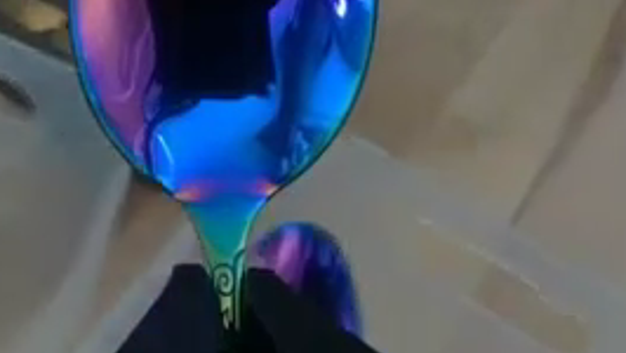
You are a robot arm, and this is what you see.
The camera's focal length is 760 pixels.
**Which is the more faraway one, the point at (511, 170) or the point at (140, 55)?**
The point at (511, 170)

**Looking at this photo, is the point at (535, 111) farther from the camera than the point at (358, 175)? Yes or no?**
Yes

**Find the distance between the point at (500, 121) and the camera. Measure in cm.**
34.7 cm

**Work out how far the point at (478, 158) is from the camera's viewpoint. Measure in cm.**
33.1 cm

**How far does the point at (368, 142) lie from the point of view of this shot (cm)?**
32.0 cm

